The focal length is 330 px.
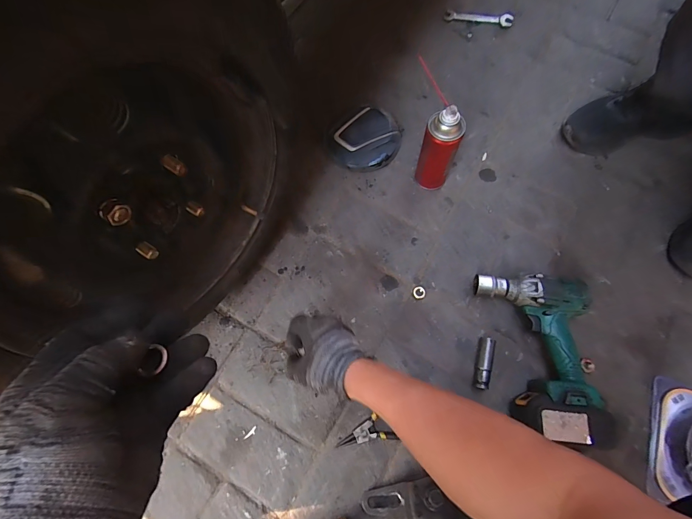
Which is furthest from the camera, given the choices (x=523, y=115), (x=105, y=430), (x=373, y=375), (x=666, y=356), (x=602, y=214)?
(x=523, y=115)

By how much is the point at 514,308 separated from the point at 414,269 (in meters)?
0.18

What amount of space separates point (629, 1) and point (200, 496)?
4.336ft

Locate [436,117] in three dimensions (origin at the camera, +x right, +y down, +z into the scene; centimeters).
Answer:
(13.8, -21.7, 50.6)

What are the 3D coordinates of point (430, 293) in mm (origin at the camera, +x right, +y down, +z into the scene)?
(146, 59, 578)

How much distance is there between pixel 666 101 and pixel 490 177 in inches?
11.73

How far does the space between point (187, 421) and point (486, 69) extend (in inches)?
35.42

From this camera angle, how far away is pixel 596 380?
1.768 ft

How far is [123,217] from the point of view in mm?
301

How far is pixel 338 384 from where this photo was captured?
378mm

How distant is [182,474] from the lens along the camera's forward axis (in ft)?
1.64

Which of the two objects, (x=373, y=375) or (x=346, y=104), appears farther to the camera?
(x=346, y=104)

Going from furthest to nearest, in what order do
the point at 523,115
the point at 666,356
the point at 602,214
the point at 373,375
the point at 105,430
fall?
the point at 523,115
the point at 602,214
the point at 666,356
the point at 373,375
the point at 105,430

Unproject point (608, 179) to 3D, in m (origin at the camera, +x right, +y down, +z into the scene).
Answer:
(0.509, -0.156, 0.647)

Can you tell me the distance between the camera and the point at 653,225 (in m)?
0.61

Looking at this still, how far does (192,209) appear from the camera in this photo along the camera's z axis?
0.40 meters

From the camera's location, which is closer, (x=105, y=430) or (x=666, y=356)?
(x=105, y=430)

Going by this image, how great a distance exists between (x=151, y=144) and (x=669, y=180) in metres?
0.84

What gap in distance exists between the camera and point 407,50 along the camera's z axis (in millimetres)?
753

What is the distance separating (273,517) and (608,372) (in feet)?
1.83

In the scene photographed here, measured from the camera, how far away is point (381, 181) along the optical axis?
2.127 ft

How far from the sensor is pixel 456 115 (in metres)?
0.49

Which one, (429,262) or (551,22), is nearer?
(429,262)
